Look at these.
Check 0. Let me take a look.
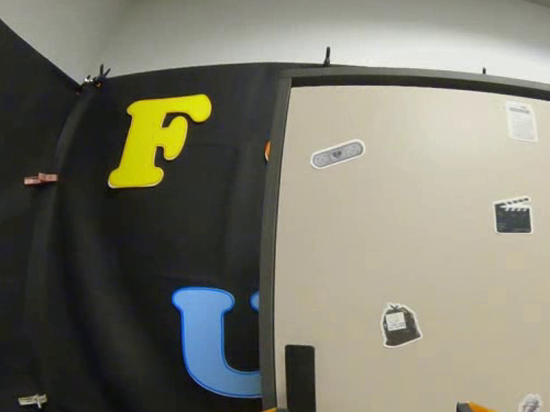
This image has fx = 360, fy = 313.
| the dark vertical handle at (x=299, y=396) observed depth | 321 mm |
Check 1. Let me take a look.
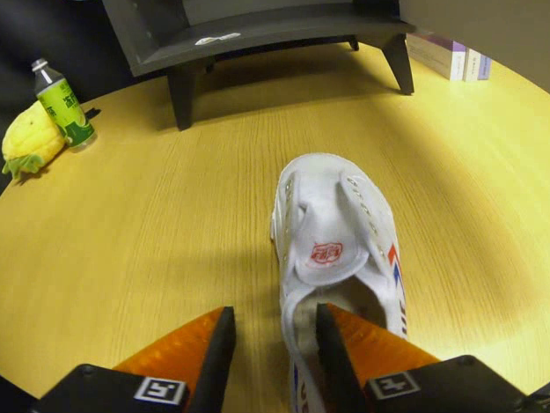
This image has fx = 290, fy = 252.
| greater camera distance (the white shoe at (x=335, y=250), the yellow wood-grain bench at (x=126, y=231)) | the yellow wood-grain bench |
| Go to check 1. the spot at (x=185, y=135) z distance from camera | 356 mm |
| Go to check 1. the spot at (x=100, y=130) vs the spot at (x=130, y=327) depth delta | 246 mm |
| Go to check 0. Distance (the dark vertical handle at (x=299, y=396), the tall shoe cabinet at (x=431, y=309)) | 173 mm |
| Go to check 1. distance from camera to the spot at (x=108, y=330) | 195 mm |
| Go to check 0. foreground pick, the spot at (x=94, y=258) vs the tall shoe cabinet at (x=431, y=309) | the tall shoe cabinet at (x=431, y=309) |
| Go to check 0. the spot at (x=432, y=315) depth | 310 mm |
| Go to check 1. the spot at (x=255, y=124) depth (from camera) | 339 mm |
